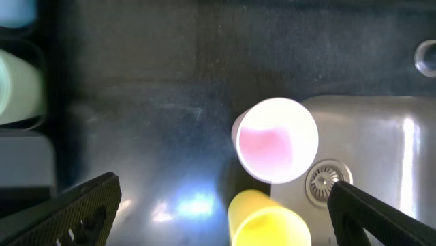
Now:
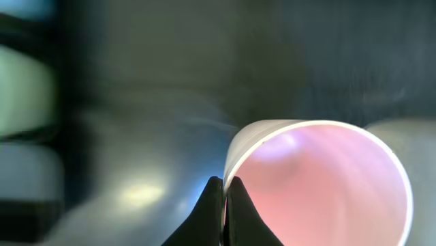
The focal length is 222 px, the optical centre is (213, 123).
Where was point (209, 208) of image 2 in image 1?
on the gripper
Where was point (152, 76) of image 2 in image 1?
[130, 72]
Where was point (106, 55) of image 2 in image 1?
[89, 55]
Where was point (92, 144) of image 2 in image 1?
[80, 132]
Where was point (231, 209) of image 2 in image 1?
on the gripper
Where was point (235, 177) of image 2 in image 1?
on the gripper
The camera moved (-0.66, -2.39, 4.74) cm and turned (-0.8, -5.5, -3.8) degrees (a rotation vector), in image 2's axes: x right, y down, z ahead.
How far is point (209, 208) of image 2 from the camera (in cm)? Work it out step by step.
Same point in image 1: it moves with the camera, so can't triangulate
Depth by eye ≈ 7.0 cm
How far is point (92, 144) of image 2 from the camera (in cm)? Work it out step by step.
Same point in image 1: (80, 132)
Lens distortion: small
With the camera's turn undone = (80, 132) rotated by (0.8, 5.5, 3.8) degrees = (107, 121)
Shift in y = 121 − 144 = -23 px
Pixels from centre = 121 − 123 = -2 px
Depth = (focal length × move down − pixels from centre × move ahead) ÷ shift = (222 × (-2.39) − (-2) × 4.74) ÷ (-23) = (-530.58 − (-9.48)) ÷ (-23) = -521.1 ÷ (-23) = 22.7 cm
